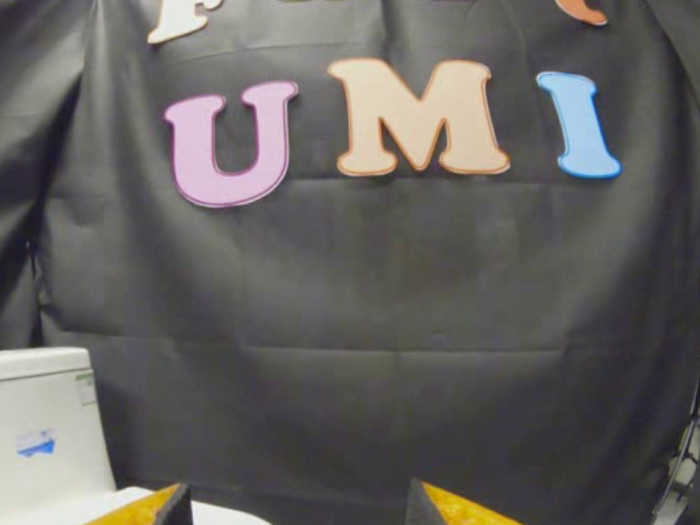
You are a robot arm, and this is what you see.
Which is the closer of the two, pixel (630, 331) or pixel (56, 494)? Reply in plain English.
Closer: pixel (56, 494)
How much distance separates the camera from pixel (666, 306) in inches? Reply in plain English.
I'd estimate 29.9 inches.
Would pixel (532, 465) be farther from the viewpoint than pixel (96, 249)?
no
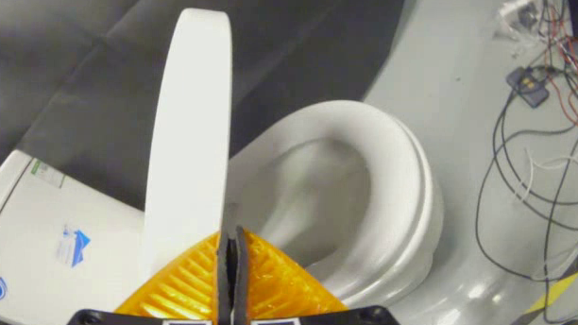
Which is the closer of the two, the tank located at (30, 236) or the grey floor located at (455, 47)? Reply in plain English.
Closer: the tank
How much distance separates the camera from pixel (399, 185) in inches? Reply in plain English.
I'd estimate 10.9 inches.
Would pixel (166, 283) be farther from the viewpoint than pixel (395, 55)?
no
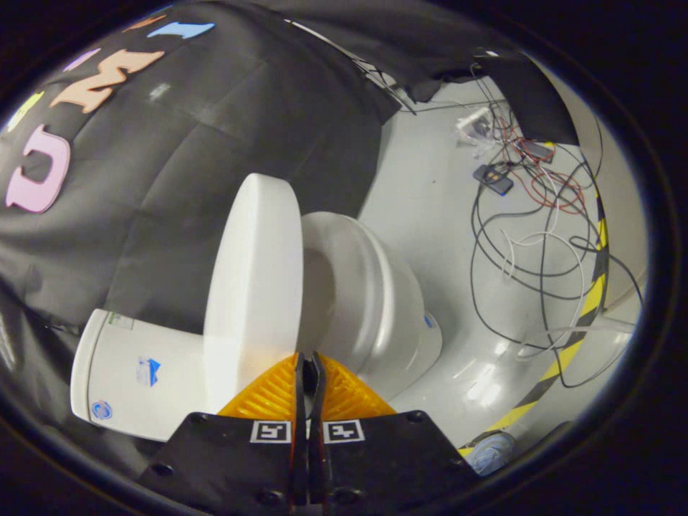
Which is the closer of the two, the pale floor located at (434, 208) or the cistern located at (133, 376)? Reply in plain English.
Closer: the cistern
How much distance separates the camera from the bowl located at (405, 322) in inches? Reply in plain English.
I'd estimate 8.6 inches.
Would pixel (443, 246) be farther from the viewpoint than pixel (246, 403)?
yes
